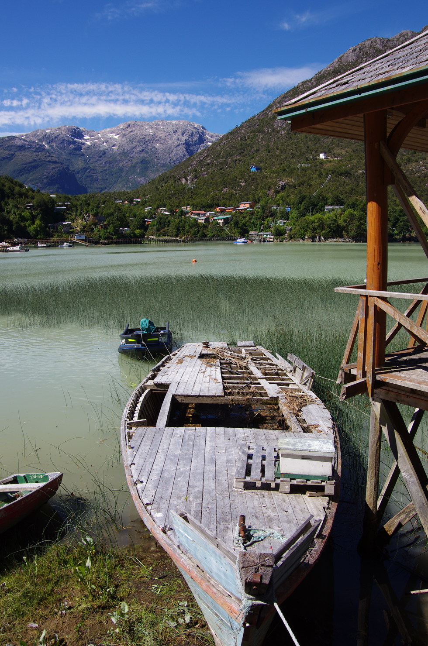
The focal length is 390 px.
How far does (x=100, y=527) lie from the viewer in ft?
13.4

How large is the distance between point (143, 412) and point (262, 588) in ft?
13.0

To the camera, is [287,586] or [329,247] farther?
[329,247]

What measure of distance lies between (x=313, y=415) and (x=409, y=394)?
2.01 meters

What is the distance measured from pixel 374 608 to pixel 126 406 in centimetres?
368

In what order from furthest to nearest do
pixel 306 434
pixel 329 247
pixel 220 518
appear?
pixel 329 247
pixel 306 434
pixel 220 518

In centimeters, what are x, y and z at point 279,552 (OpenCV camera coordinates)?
(39, 137, 235)

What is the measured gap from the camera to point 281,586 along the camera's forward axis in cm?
259

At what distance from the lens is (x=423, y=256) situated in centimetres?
3291

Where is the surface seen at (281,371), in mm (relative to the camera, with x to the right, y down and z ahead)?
(1231, 882, 7113)

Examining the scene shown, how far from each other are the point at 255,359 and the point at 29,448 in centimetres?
430

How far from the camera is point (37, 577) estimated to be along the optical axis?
3.52 metres

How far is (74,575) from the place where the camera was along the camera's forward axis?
11.5ft

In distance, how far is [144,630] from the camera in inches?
117

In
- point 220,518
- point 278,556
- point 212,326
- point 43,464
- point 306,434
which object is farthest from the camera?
point 212,326

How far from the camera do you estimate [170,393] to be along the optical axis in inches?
235

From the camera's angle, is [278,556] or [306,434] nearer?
[278,556]

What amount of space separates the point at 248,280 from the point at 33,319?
32.6 feet

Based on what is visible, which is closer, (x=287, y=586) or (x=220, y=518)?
(x=287, y=586)

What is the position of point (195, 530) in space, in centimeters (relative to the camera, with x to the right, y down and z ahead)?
(-12, 131, 249)

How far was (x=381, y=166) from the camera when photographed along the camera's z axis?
3498mm

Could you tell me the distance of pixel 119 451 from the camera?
592cm

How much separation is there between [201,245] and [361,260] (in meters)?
45.6
